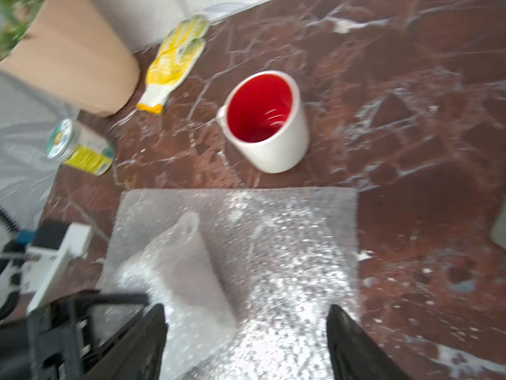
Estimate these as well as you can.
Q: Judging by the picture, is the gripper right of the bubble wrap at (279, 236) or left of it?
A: left
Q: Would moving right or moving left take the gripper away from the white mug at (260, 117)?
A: left
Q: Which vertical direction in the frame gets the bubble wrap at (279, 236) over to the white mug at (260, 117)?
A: up
